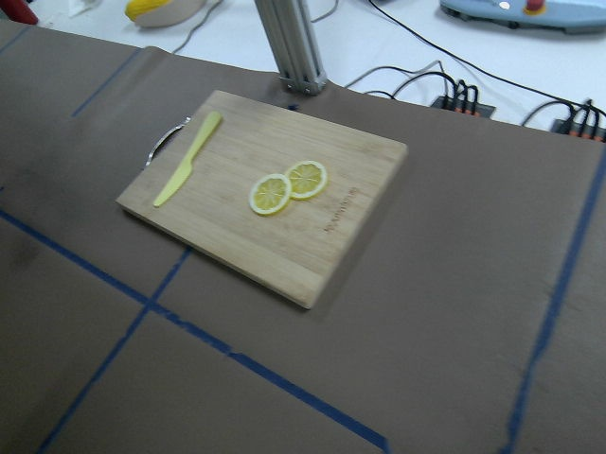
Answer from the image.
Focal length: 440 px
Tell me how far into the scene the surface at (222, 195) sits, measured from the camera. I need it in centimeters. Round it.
57
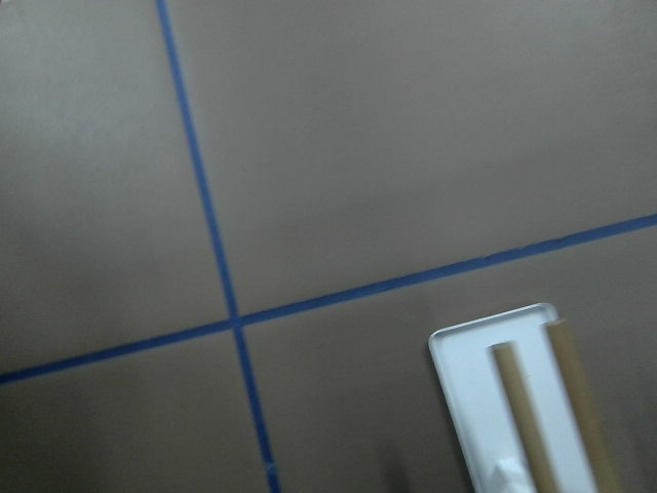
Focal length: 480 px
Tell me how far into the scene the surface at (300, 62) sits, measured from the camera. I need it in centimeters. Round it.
46
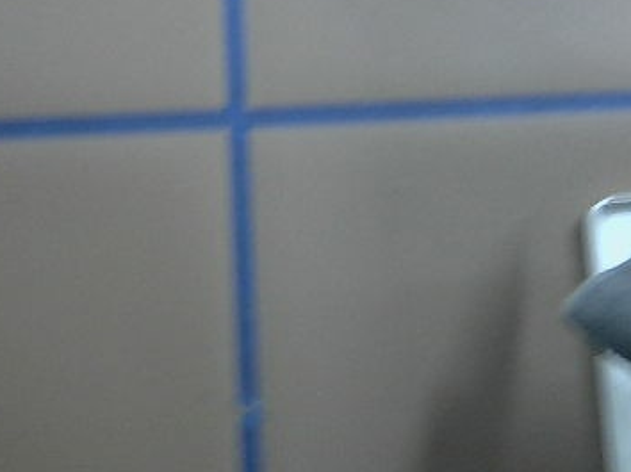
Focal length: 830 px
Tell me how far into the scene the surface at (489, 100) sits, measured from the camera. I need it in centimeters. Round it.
40
